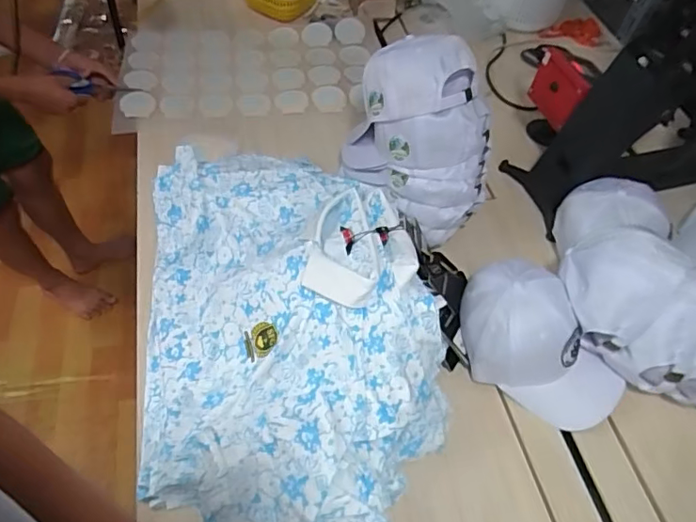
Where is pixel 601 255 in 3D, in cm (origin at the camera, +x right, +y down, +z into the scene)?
(33.9, -0.8, 75.5)

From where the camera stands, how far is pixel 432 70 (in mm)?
772

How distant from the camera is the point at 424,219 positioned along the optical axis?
0.881m

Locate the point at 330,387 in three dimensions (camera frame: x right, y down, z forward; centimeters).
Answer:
(-2.5, 16.3, 69.1)

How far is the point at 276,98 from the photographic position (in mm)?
1137

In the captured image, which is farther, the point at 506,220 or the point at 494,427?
the point at 506,220

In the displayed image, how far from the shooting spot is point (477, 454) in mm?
779

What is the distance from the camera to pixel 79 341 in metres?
1.530

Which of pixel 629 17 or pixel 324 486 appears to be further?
pixel 629 17

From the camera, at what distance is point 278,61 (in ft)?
4.026

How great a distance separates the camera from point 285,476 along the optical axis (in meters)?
0.617

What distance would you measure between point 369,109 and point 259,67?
0.498 meters

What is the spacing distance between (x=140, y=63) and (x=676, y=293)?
3.645ft

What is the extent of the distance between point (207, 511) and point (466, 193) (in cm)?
58.4

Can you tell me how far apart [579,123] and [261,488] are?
764 mm

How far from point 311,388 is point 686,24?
73.9 centimetres

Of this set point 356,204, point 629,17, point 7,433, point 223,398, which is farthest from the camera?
point 629,17

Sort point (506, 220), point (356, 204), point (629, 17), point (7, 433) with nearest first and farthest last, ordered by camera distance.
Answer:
point (7, 433) < point (356, 204) < point (506, 220) < point (629, 17)

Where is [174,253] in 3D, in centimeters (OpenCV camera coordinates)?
(-26.9, -1.1, 80.1)

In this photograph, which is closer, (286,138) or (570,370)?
(570,370)

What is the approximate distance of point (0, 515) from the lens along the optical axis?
1.068 ft

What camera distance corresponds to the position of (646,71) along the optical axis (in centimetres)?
85.9

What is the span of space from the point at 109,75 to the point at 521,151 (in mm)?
857
